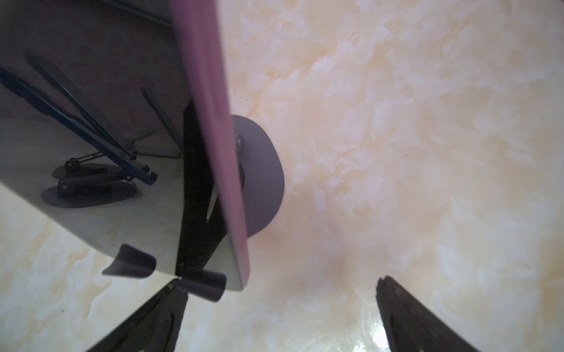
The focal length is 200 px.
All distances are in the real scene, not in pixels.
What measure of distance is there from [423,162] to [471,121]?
42 mm

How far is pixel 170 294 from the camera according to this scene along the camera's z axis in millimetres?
84

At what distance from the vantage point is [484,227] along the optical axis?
0.399ft

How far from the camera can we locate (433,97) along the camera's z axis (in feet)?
0.44

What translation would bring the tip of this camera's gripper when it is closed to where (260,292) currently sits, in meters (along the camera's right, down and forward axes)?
(-0.012, 0.019, 0.031)

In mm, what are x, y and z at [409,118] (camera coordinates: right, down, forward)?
(87, -37, 134)

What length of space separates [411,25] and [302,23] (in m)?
0.08

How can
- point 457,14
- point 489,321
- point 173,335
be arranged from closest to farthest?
point 173,335 < point 489,321 < point 457,14

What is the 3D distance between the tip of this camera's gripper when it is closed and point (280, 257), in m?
0.03

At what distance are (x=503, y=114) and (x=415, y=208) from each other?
0.08 meters

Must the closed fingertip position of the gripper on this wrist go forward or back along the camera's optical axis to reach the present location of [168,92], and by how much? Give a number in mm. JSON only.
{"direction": "back", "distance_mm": 56}

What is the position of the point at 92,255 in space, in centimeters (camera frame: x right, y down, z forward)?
(-13.0, 5.1, 13.6)

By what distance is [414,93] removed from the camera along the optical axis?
136 millimetres

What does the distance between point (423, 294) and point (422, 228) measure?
36mm

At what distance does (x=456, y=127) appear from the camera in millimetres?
131

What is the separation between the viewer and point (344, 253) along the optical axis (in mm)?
125

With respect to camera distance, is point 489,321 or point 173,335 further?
point 489,321

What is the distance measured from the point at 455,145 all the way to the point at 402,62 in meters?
0.06

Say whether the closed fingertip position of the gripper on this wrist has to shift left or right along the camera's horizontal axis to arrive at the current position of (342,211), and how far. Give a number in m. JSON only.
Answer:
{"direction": "right", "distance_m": 0.042}

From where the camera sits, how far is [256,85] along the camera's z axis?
0.14 meters

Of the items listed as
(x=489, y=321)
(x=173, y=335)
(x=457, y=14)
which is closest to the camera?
(x=173, y=335)

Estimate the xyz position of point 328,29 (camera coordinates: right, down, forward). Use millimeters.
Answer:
(36, -103, 148)

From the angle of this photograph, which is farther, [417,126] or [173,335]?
[417,126]

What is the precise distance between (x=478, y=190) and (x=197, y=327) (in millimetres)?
195

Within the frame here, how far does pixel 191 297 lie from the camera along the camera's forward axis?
12.8 cm

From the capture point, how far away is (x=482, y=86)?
5.26 inches

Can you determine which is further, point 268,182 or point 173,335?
point 268,182
